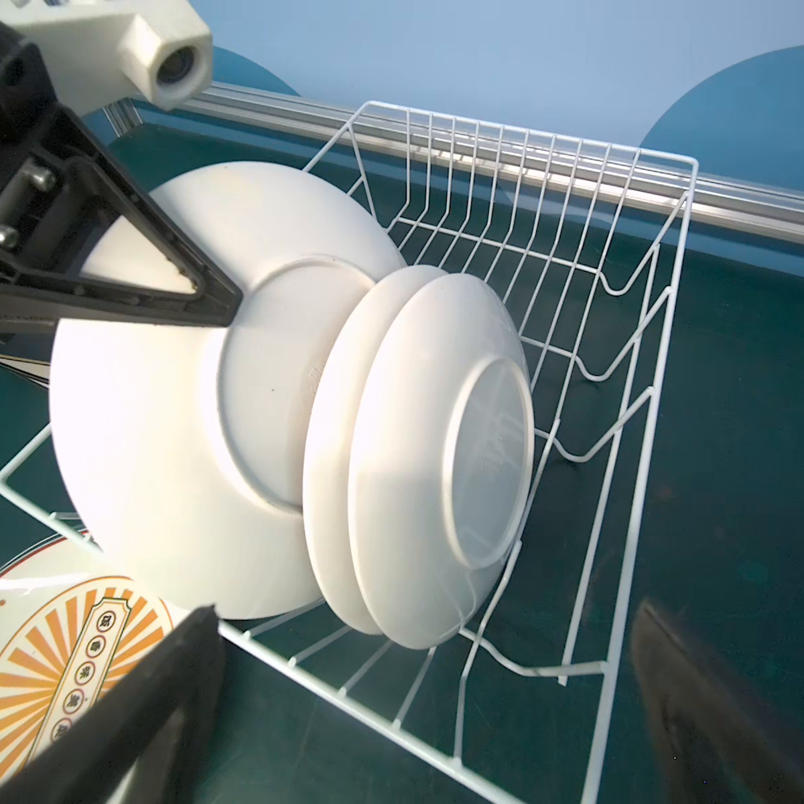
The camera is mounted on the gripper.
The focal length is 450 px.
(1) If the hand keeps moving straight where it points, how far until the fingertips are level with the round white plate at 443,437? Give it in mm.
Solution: 116 mm
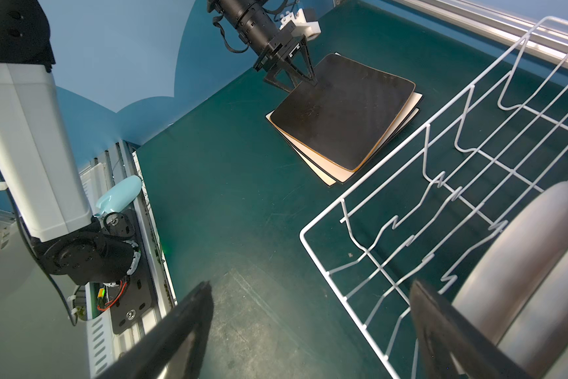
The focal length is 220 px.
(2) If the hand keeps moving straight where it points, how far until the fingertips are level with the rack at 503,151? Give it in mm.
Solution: 247 mm
